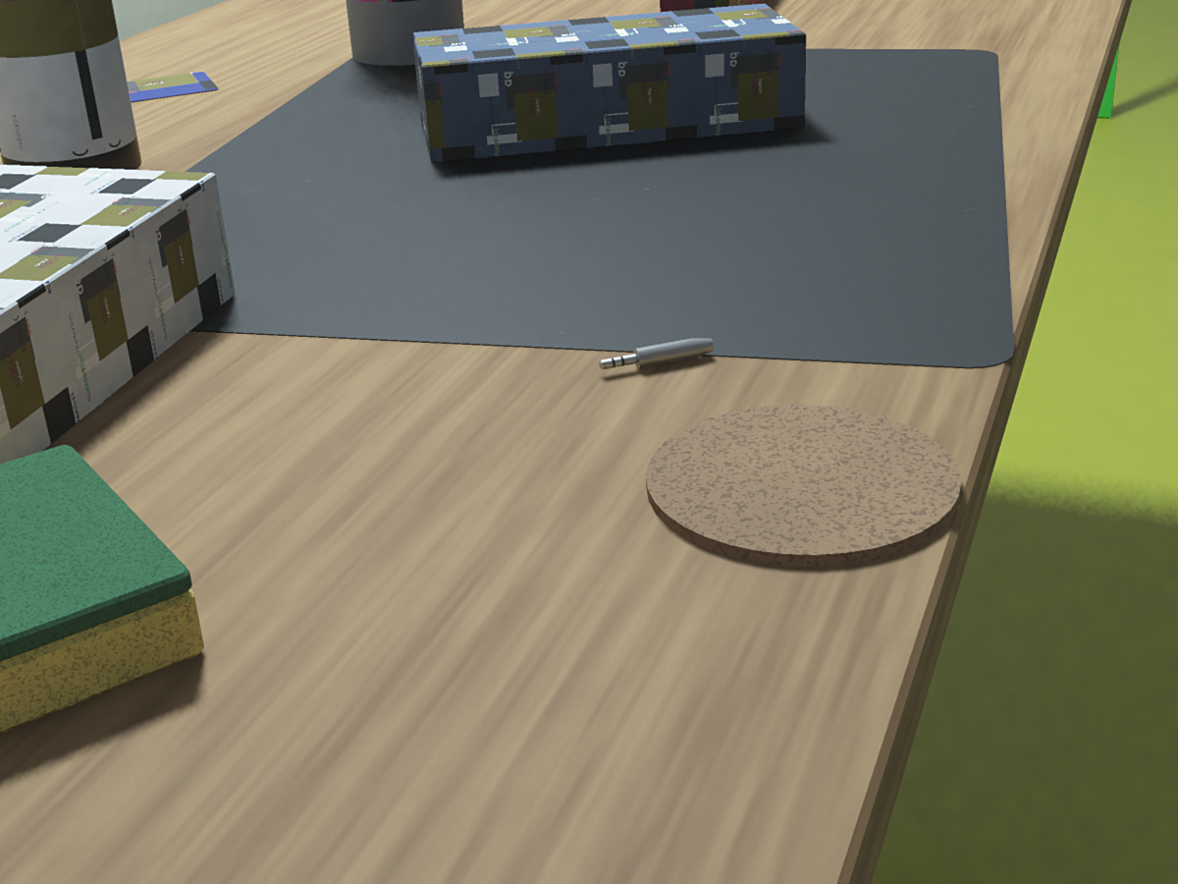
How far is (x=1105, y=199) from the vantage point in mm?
2745

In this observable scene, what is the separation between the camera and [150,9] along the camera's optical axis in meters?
4.203

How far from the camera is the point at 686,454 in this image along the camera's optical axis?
484 mm

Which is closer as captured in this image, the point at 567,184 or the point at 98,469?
the point at 98,469

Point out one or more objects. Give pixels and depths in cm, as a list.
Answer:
- plug [662, 354]: 54.9 cm

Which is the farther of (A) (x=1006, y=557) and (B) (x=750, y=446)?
(A) (x=1006, y=557)

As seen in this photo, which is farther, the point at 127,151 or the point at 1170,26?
the point at 1170,26

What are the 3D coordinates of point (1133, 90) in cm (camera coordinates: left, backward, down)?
(-120.7, -338.0, -77.8)

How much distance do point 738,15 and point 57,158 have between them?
36.9 cm

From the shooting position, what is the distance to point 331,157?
80.8cm

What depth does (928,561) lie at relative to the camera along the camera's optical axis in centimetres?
42.9

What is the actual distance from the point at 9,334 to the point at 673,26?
445 millimetres

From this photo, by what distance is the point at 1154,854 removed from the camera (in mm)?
1279

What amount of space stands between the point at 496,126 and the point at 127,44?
0.426 m

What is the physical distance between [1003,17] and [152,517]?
2.499 ft

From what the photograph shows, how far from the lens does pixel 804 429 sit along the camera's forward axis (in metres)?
0.495

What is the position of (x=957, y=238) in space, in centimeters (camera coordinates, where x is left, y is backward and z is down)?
(-15.8, -65.5, -8.8)

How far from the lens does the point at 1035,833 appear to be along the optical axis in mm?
1308
